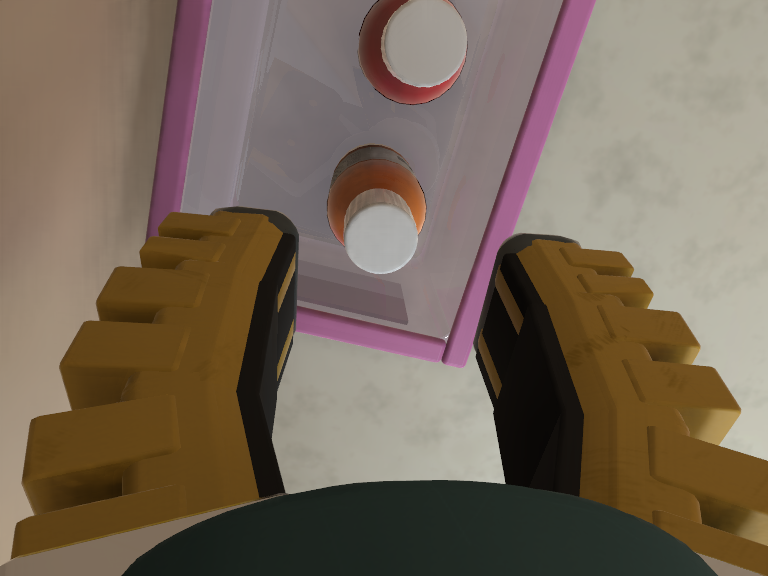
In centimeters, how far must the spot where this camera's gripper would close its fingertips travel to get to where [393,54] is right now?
6.5

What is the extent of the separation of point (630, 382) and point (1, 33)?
0.121 m

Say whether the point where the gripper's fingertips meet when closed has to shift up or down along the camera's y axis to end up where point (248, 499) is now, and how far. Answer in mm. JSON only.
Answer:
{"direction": "down", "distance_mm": 18}

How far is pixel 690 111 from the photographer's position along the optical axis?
9.21 inches

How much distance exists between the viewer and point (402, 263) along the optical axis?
159mm

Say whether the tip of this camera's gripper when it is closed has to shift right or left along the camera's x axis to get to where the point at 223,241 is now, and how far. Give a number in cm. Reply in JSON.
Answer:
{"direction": "left", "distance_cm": 3.0}

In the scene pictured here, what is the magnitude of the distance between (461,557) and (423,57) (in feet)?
0.409

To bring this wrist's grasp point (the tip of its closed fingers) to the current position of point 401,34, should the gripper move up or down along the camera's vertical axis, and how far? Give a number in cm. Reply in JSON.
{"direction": "up", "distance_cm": 6.6}

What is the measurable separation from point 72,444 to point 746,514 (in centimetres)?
7.8

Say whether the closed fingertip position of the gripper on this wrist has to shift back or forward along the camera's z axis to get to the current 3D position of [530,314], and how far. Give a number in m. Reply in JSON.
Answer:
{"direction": "back", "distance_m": 0.018}

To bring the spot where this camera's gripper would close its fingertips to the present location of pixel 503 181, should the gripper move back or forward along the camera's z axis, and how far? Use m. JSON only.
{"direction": "forward", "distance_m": 0.061}

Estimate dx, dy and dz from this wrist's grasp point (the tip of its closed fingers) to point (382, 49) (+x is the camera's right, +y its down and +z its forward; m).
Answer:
(-0.002, -0.067, 0.032)

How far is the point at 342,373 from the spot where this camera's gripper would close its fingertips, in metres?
0.156

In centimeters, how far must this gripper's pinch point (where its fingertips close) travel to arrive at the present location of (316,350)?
15.2

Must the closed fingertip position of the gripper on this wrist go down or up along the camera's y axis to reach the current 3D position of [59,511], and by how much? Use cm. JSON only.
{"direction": "down", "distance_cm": 1.7}

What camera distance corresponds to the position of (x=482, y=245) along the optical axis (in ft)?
0.610

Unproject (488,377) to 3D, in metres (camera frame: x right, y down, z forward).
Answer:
(0.022, 0.019, 0.122)

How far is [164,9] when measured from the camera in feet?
0.597

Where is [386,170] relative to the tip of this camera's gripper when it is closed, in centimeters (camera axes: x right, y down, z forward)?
(-0.1, -4.1, 6.0)

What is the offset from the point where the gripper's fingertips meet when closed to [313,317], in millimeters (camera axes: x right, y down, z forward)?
(-25, 4, 73)
